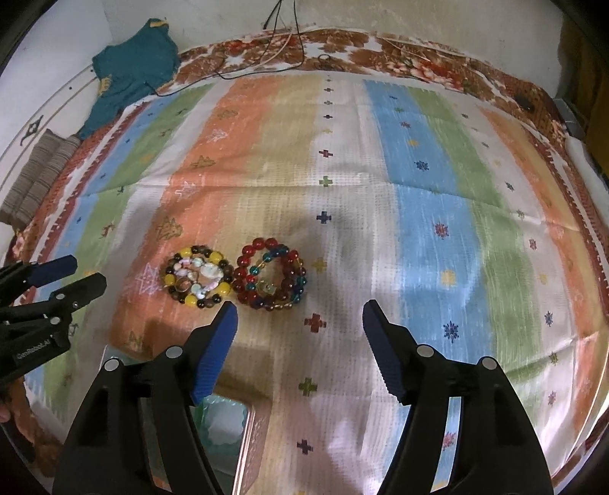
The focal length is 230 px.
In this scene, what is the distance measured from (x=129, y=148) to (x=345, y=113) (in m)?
0.457

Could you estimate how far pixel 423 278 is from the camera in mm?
217

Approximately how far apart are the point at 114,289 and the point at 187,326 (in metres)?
0.121

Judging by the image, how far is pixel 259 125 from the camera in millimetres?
354

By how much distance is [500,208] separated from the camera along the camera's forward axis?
0.256 m

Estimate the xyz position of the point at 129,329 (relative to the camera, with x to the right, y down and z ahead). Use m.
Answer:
(-0.192, 0.089, 0.195)

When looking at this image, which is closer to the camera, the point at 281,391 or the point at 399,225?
the point at 281,391

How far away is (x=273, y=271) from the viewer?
23.0 centimetres

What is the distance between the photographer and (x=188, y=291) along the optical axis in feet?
0.727

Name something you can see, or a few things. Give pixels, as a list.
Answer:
- box (225, 423)
- folded garment (129, 72)

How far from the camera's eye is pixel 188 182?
29.7cm

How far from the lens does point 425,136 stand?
33.2 centimetres

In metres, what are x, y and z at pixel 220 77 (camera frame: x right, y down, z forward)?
(-0.231, -0.477, 0.495)

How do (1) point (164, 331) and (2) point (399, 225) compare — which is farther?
(2) point (399, 225)

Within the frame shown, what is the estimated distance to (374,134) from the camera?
1.079 ft

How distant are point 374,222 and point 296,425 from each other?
21.4 cm

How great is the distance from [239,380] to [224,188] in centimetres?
22.8
